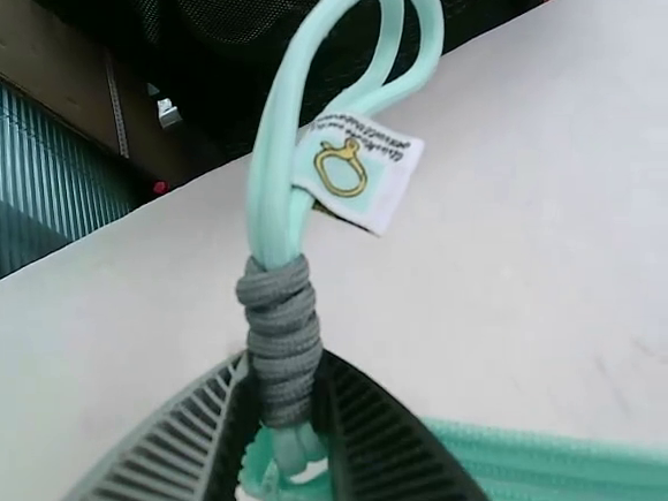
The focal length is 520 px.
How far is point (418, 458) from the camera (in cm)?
8.9
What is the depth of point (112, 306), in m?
0.422
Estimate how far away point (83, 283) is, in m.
0.440
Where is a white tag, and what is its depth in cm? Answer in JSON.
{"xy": [354, 164], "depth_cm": 11.8}
